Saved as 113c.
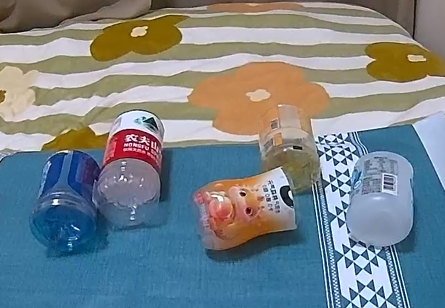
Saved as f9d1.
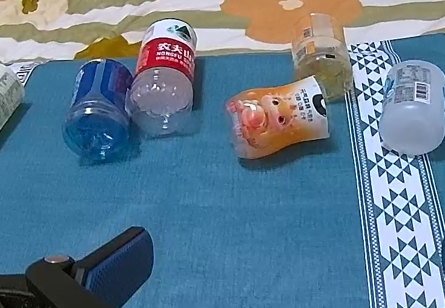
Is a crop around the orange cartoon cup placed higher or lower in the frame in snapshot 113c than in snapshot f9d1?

lower

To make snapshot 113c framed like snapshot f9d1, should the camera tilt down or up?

down

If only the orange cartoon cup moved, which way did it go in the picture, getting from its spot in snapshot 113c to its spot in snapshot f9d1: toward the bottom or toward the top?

toward the top

